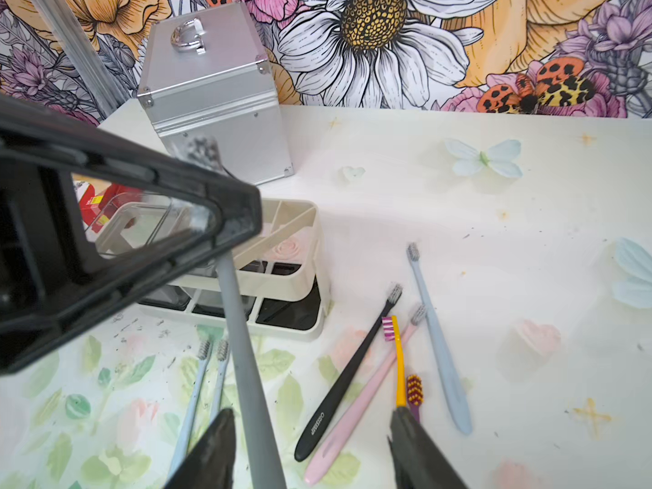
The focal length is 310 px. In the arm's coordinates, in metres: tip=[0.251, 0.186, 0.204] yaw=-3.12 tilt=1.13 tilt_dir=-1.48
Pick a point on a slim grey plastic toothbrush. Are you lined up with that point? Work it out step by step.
Slim grey plastic toothbrush: pixel (455, 395)
Going straight down, the gripper lands at: (348, 471)
Gap right in the image: about 0.097 m
Gap up in the image: about 0.051 m
Image right, in the arm's axes = (cos(yaw), sin(yaw)) = (cos(-3.12), sin(-3.12)) = (-1.000, -0.022)
Image up, in the arm's axes = (-sin(yaw), cos(yaw)) = (0.022, -1.000)
Move = gap right * image right + gap up * image up = 0.097 * (-1.000, -0.022) + 0.051 * (0.022, -1.000) = (-0.096, -0.053) m
Goal = tip + move = (0.251, 0.186) + (-0.096, -0.053) = (0.155, 0.133) m
Length of the move = sqrt((-0.096)^2 + (-0.053)^2) = 0.110 m
Lined up (within 0.02 m)? 0.110 >= 0.02, so no
